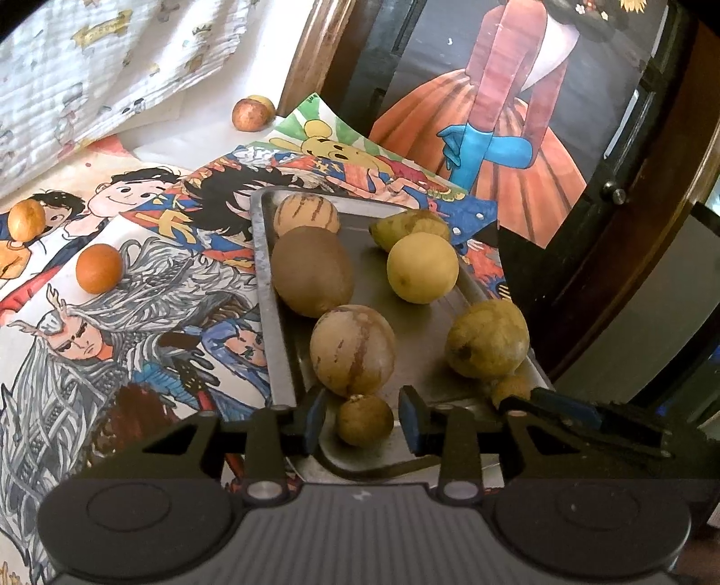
Would you say the small brown fruit at column 364, row 420 sits under 30 cm away from the camera? Reply YES or NO.
YES
Estimate the real-world distance between the surface at column 507, row 152 and the small brown fruit at column 364, row 420.
About 84.0 cm, straight-line.
From where this photo was taken, how far away is the surface at column 592, row 177?
Estimated at 71.5 cm.
Tell me the distance between the camera and the surface at column 332, row 125.
Maybe 57.2 cm.
Camera-to-surface at column 492, row 122 range?
Around 69.6 cm.
distance the surface at column 592, row 177 and the surface at column 332, row 125
Around 71.7 cm, point to point.
